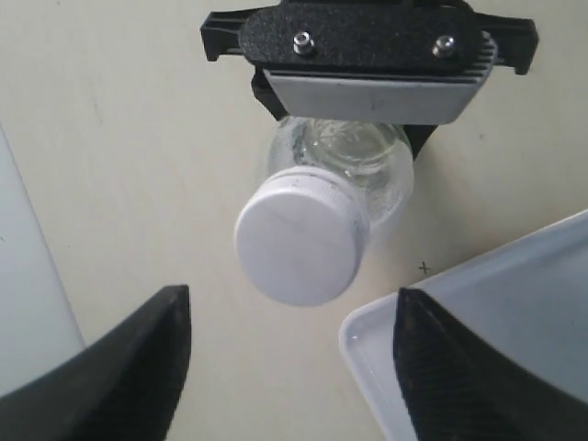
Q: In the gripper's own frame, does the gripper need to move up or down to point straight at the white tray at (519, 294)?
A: You'd move down.
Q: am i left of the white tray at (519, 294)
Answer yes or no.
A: Yes
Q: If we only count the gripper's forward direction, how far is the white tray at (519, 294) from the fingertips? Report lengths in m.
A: 0.178 metres ahead.
